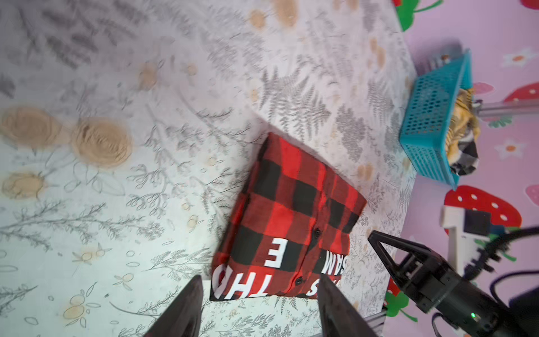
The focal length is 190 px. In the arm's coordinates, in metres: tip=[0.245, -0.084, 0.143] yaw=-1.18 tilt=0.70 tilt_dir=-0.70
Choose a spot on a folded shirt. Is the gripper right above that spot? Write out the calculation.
Folded shirt: at (291, 209)
Spot straight below the gripper: (183, 208)
Gap right in the image: about 0.119 m
Gap up in the image: about -0.015 m
Image right, in the arm's axes = (cos(yaw), sin(yaw)) = (cos(-1.18), sin(-1.18)) = (0.381, -0.925)
Image up, in the arm's axes = (-sin(yaw), cos(yaw)) = (0.925, 0.381)
Move = gap right * image right + gap up * image up = 0.119 * (0.381, -0.925) + (-0.015) * (0.925, 0.381) = (0.031, -0.116) m
Goal = tip + move = (0.245, -0.084) + (0.031, -0.116) = (0.276, -0.200) m
Distance to move = sqrt(0.031^2 + (-0.116)^2) = 0.120 m
Lined up (within 0.02 m)? 0.120 >= 0.02, so no
